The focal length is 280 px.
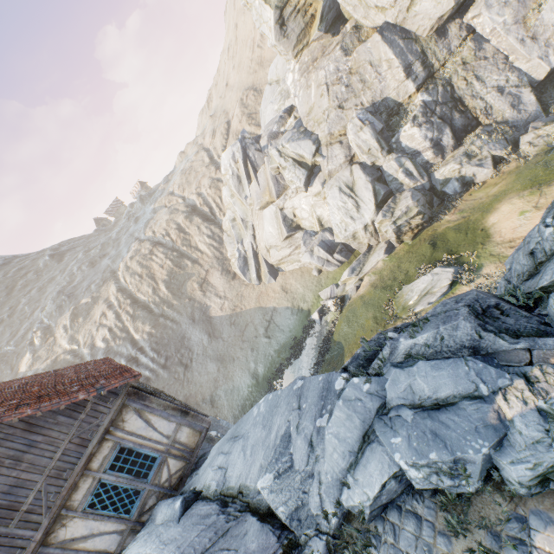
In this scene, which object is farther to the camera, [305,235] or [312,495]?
[305,235]

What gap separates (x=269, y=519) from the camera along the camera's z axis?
18.2 ft

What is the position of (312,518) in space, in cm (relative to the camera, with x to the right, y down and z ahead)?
(64, 443, 507)

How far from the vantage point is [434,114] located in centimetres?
1911

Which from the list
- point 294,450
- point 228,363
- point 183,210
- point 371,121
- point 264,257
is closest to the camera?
point 294,450

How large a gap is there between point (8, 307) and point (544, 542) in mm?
93068

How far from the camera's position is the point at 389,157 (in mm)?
20703

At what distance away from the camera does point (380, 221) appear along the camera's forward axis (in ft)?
65.1

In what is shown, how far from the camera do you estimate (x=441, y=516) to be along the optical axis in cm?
394

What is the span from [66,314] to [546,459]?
62330mm

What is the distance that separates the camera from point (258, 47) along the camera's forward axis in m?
46.6

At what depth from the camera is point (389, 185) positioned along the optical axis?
838 inches

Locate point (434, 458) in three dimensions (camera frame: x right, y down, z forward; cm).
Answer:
(228, 263, 402)

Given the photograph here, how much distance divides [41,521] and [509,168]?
24465 millimetres

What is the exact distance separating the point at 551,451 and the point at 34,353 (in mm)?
63216

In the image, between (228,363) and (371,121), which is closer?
(371,121)

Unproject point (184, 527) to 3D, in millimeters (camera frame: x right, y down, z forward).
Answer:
(-2103, 5718, 6320)

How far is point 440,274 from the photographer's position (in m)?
15.0

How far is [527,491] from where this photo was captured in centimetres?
343

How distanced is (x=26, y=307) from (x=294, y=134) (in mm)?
71284

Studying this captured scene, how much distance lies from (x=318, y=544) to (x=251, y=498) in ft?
6.67

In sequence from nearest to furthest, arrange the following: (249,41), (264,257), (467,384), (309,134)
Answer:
(467,384) < (309,134) < (264,257) < (249,41)

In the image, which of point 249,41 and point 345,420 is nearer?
point 345,420
